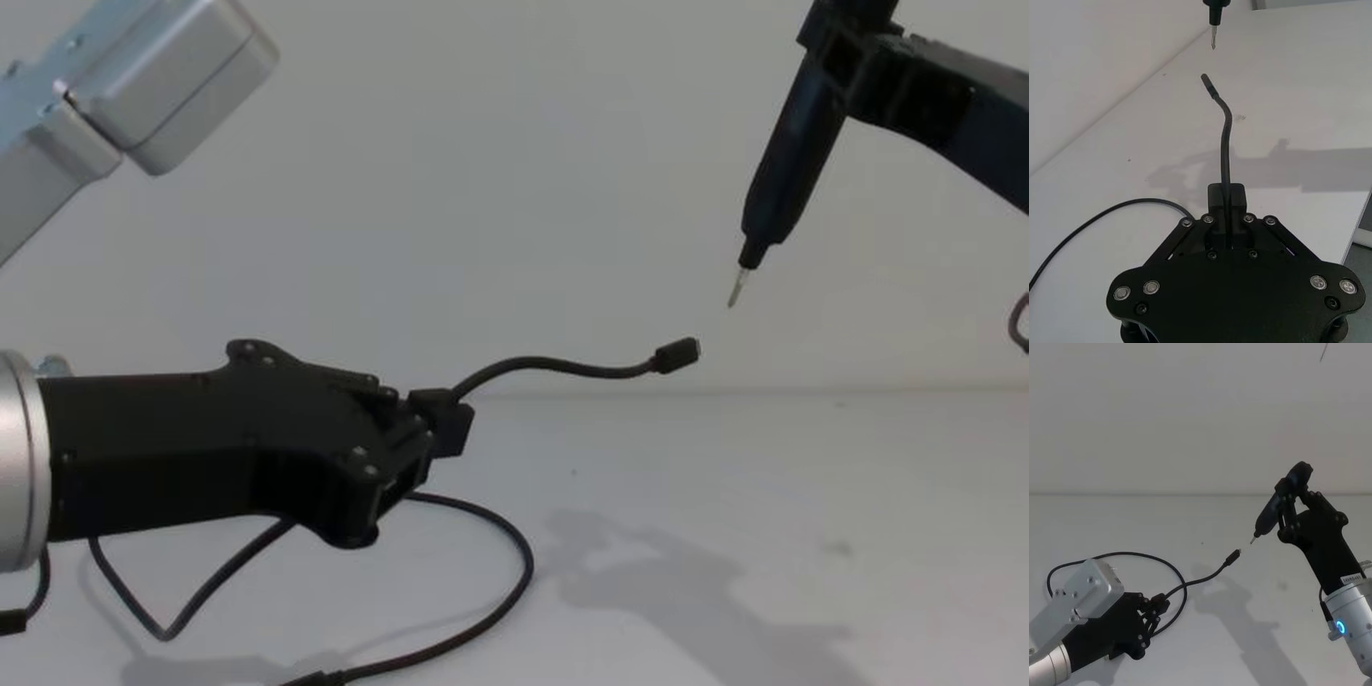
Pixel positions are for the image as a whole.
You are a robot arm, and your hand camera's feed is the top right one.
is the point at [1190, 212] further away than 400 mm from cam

Nope.

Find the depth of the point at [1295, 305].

91 mm.

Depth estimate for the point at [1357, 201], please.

272 mm.

